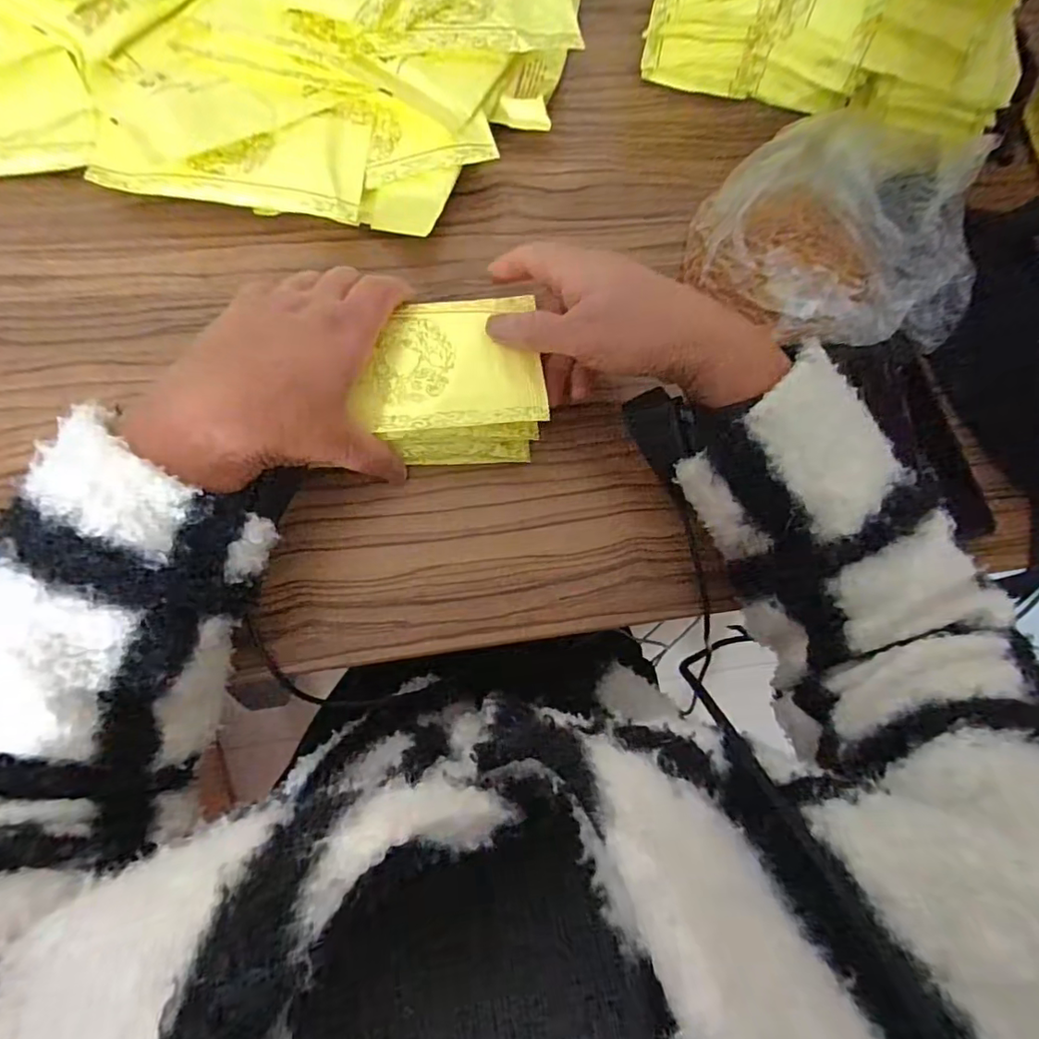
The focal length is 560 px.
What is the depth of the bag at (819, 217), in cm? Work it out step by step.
Endpoints: (680, 265), (975, 265)
True size ≈ 20.6 cm
Size in the image = 975 − 680 = 295 px
Depth = focal length × true size / size in the image = 560 × 20.6 / 295 = 39.1 cm
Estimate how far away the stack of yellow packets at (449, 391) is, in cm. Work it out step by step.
Endpoints: (350, 399), (547, 397)
True size ≈ 12.3 cm
Size in the image = √((547 − 350)² + (399 − 397)²) = 197 px
Depth = focal length × true size / size in the image = 560 × 12.3 / 197 = 35.0 cm
